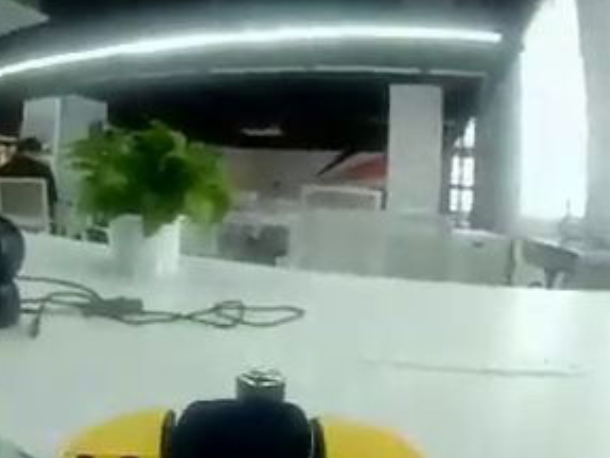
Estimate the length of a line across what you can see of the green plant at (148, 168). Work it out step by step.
Physical size ≈ 20.3 cm
Edges: (142, 129), (159, 227)
Apparent size = sqrt((159 - 142)^2 + (227 - 129)^2) = 99 px
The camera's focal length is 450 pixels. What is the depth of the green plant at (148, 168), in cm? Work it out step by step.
Depth = focal length * physical size / apparent size = 450 * 20.3 / 99 = 92.3 cm
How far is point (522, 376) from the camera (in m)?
0.438
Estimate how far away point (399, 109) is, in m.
5.159
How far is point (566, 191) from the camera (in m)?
2.549
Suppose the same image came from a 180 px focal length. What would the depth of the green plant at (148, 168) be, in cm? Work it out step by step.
Depth = focal length * physical size / apparent size = 180 * 20.3 / 99 = 36.9 cm
